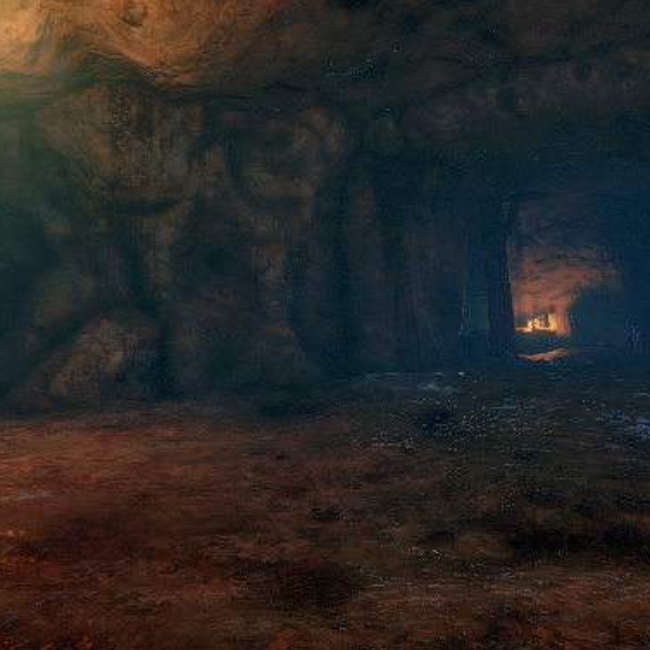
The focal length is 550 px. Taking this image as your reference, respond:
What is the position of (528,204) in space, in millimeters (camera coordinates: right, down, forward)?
(6277, -3909, 17703)

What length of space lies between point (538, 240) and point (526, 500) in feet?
55.5

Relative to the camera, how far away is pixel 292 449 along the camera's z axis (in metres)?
4.71

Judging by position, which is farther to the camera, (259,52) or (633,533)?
(259,52)

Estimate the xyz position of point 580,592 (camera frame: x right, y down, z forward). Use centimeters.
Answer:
(90, 93, 227)

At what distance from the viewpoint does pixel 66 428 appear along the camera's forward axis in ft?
19.0

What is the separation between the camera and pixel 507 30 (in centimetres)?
792

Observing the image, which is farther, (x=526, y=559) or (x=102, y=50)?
(x=102, y=50)

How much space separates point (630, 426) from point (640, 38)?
6096 mm

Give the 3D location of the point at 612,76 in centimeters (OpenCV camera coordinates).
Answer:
(448, -395, 872)

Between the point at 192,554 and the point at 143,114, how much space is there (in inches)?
287

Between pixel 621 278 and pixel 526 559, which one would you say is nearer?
pixel 526 559

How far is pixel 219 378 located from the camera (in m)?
9.61

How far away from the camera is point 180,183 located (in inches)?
361

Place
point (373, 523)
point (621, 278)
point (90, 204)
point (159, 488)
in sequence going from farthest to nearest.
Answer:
point (621, 278) > point (90, 204) > point (159, 488) > point (373, 523)

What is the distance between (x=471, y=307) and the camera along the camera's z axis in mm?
20137

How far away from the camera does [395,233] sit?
1163 cm

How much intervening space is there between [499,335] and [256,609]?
527 inches

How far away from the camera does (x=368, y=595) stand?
90.6 inches

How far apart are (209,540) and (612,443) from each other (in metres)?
3.19

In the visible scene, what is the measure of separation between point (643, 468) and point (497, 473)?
0.92 m

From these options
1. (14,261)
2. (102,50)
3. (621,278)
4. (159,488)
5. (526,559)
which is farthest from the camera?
(621,278)

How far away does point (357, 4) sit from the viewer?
20.4 ft
